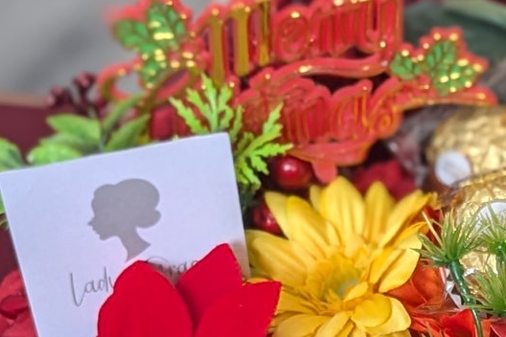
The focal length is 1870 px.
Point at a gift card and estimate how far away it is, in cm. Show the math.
Location: (114, 229)
Endpoints: (26, 286), (231, 153)
Apparent span = √((231 − 26)² + (286 − 153)²) = 244 px
Real span ≈ 6.1 cm
Distance = focal length × real span ÷ apparent span = 1870 × 6.1 ÷ 244 = 46.8 cm
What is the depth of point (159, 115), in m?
0.503
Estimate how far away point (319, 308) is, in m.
0.472
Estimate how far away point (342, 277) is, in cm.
47.6
